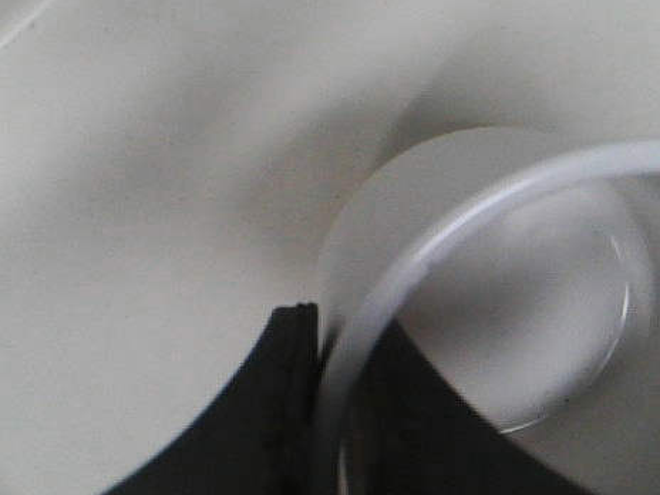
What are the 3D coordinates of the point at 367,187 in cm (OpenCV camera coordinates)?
(1.0, -1.6, 18.4)

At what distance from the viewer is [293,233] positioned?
190 millimetres

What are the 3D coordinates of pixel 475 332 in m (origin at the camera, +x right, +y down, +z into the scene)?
(0.038, 0.022, 0.186)

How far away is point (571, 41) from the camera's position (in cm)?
18.5

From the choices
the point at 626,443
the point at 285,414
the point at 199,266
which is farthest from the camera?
the point at 199,266

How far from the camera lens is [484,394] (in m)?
0.190

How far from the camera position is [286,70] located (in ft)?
0.611

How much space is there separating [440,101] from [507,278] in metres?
0.050

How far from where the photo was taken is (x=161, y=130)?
18.8cm

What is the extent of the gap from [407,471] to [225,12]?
0.146 m

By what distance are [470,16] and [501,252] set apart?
6.4 centimetres

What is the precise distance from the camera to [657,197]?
15.9cm

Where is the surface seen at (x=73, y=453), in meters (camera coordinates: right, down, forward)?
(-0.069, 0.055, 0.195)

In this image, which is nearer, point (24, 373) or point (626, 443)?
point (626, 443)

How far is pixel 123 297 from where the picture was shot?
0.191 meters

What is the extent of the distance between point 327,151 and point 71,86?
0.071m

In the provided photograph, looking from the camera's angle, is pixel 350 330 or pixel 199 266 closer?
pixel 350 330

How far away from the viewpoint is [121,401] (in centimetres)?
19.4

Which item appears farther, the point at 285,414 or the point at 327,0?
the point at 327,0

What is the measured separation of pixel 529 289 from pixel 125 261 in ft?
0.353

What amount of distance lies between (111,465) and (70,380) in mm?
26

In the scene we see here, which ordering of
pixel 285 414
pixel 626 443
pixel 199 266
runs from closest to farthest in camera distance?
1. pixel 285 414
2. pixel 626 443
3. pixel 199 266

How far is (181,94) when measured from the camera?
187 millimetres
